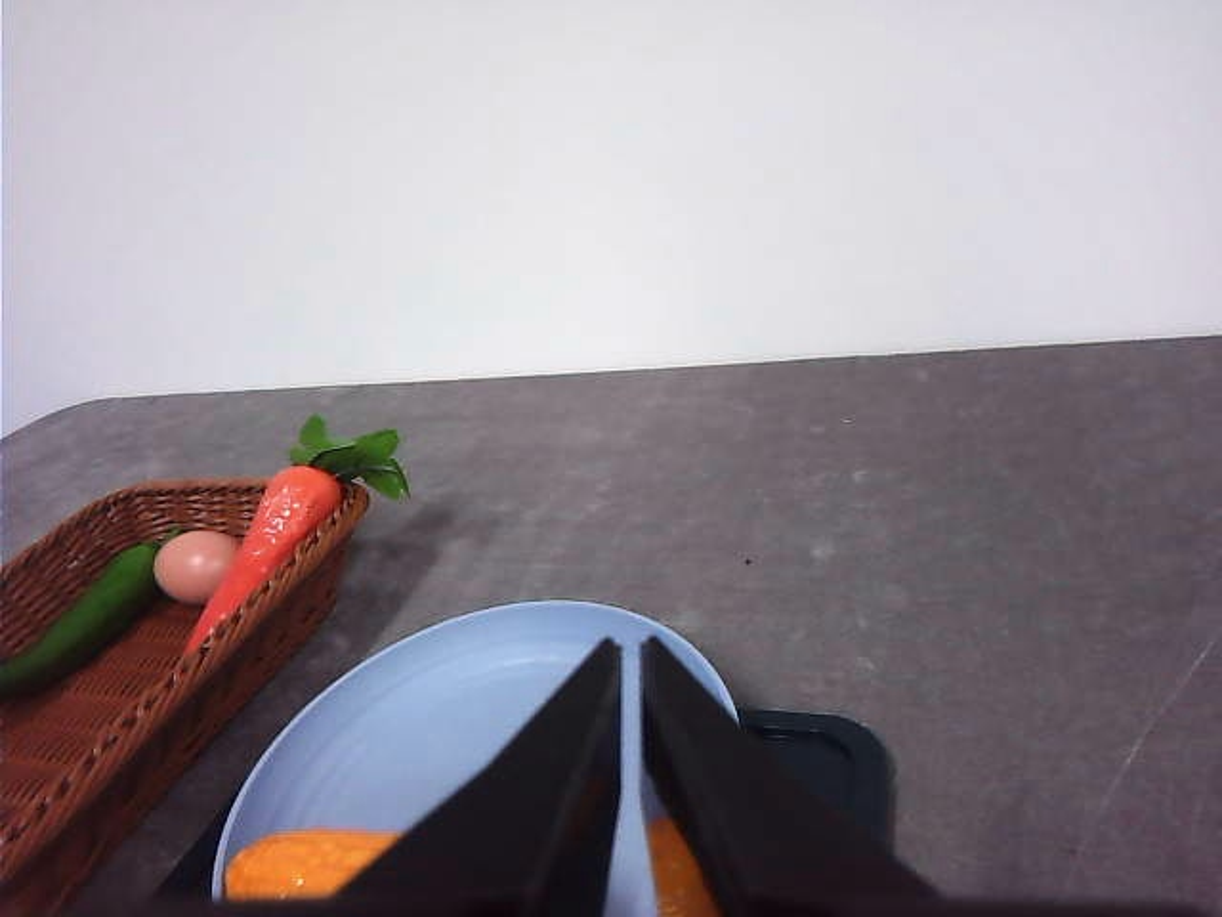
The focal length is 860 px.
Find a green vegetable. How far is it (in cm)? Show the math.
Location: (77, 618)
Endpoints: (75, 599), (111, 639)
Size in the image = √((111 − 75)² + (639 − 599)²) = 54 px
Actual size ≈ 3.0 cm
Depth = focal length × actual size ÷ size in the image = 860 × 3.0 ÷ 54 = 47.8 cm
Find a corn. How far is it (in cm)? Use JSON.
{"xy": [287, 868], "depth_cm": 29.0}
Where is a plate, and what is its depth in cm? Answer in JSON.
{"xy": [438, 707], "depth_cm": 39.7}
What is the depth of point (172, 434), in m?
0.83
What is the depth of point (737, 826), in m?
0.07
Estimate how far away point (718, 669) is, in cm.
40.1
